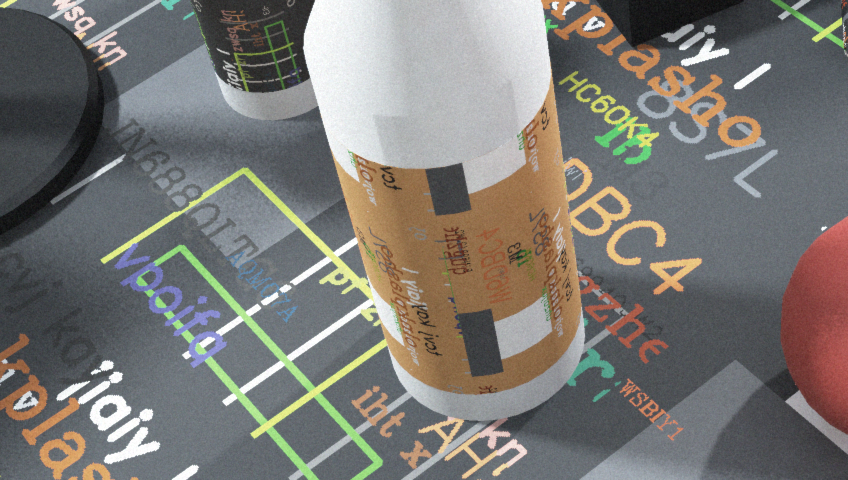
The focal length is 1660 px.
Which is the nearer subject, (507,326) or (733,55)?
(507,326)

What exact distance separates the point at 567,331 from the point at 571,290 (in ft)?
0.05

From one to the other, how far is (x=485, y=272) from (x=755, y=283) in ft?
0.39

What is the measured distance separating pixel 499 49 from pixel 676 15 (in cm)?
21.6

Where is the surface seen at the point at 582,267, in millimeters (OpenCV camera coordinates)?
(54, 9, 562)

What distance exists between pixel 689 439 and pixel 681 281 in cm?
6.2

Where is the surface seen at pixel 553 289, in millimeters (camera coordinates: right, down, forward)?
(39, 15, 496)

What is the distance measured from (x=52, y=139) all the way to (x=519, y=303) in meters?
0.22

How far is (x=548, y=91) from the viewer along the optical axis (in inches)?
17.64

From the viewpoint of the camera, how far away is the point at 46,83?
64.0 cm

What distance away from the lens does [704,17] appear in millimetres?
627

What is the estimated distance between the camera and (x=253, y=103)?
0.62 m

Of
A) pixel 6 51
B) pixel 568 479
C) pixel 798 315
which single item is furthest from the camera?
pixel 6 51

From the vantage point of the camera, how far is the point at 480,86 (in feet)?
1.38

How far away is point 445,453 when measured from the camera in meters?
0.52

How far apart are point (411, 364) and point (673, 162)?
0.13 metres

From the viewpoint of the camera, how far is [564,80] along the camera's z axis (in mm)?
619

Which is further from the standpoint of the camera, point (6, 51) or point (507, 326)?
point (6, 51)

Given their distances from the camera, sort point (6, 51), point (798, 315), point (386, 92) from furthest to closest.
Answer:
point (6, 51) > point (798, 315) > point (386, 92)

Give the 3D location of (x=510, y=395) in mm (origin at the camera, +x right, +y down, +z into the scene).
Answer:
(27, 49, 519)

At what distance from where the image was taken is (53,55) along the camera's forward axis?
2.133 ft

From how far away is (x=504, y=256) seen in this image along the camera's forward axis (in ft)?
1.54
